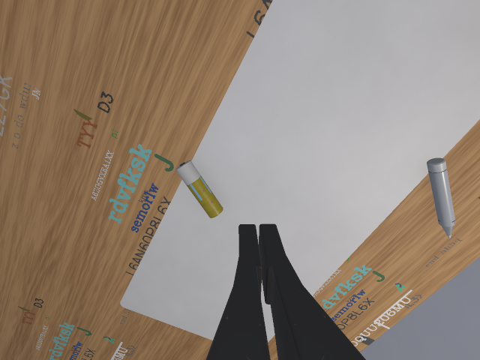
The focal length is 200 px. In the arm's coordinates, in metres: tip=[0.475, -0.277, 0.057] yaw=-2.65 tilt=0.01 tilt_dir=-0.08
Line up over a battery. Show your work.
Battery: at (199, 189)
Spot straight below the gripper: (248, 173)
Error right in the picture ≈ -0.051 m
Error up in the picture ≈ -0.010 m
Picture right, in the arm's axes = (cos(yaw), sin(yaw)) = (cos(-2.65), sin(-2.65)) = (-0.882, -0.472)
Picture up, in the arm's axes = (-sin(yaw), cos(yaw)) = (0.472, -0.882)
Move = error right × picture right + error up × picture up = -0.051 × (-0.882, -0.472) + (-0.010) × (0.472, -0.882) = (0.040, 0.033) m
New position = tip + move = (0.475, -0.277) + (0.040, 0.033) = (0.515, -0.244) m
Distance to move = √(0.040² + 0.033²) = 0.052 m
Lined up already (within 0.02 m)? 0.052 ≥ 0.02, so no
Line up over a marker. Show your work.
Marker: at (442, 193)
Spot straight below the gripper: (248, 173)
Error right in the picture ≈ 0.207 m
Error up in the picture ≈ -0.019 m
Picture right, in the arm's axes = (cos(yaw), sin(yaw)) = (cos(-2.65), sin(-2.65)) = (-0.882, -0.472)
Picture up, in the arm's axes = (-sin(yaw), cos(yaw)) = (0.472, -0.882)
Move = error right × picture right + error up × picture up = 0.207 × (-0.882, -0.472) + (-0.019) × (0.472, -0.882) = (-0.192, -0.081) m
New position = tip + move = (0.475, -0.277) + (-0.192, -0.081) = (0.283, -0.358) m
Distance to move = √((-0.192)² + (-0.081)²) = 0.208 m
Lined up already (within 0.02 m)? 0.208 ≥ 0.02, so no
